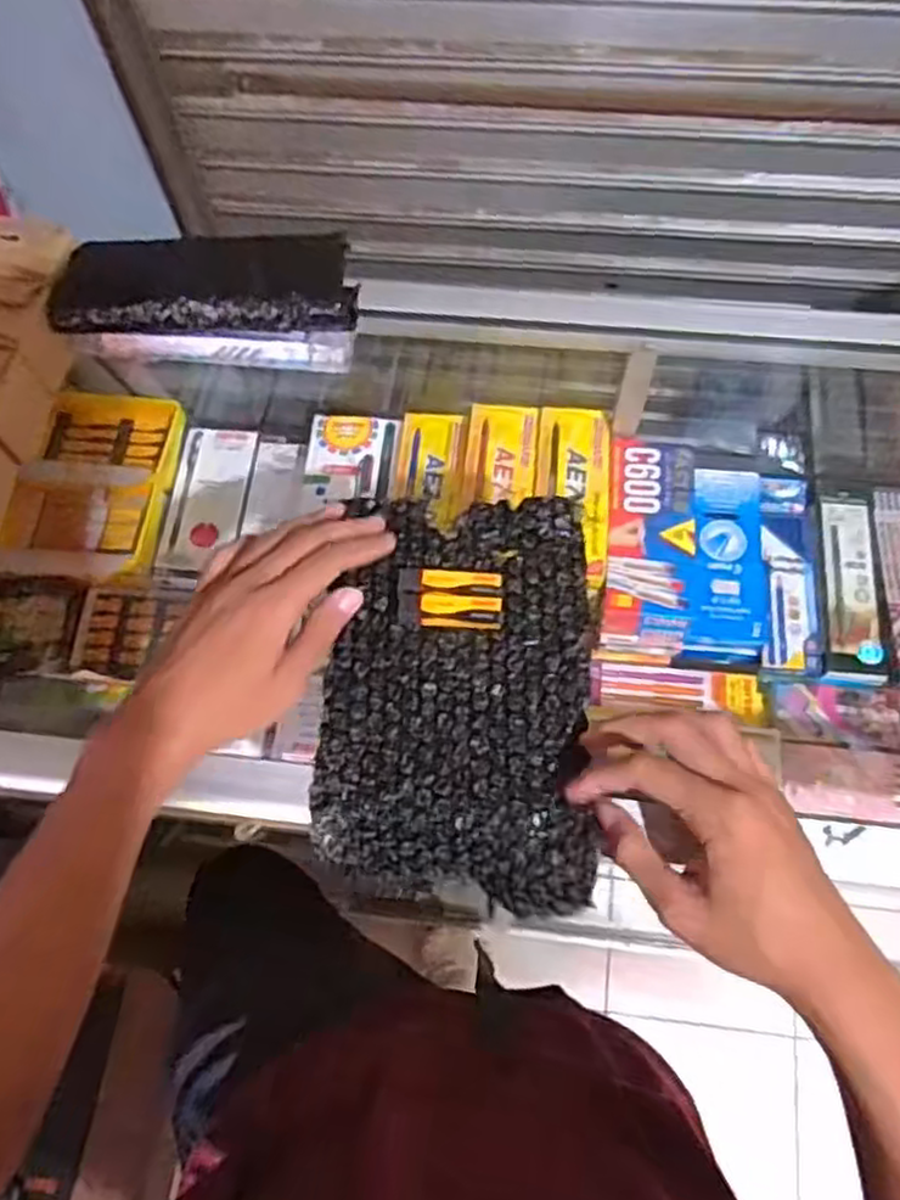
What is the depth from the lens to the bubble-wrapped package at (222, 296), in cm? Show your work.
Edge pixels: (47, 306), (359, 306)
Real size across the view ≈ 20.4 cm
Size in the image = 359 − 47 = 312 px
Focal length ≈ 840 px
Depth = focal length × real size ÷ size in the image = 840 × 20.4 ÷ 312 = 54.9 cm
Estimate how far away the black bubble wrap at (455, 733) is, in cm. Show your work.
Edge pixels: (488, 502), (490, 913)
Real size across the view ≈ 23.5 cm
Size in the image = √((490 − 488)² + (913 − 502)²) = 411 px
Depth = focal length × real size ÷ size in the image = 840 × 23.5 ÷ 411 = 48.0 cm
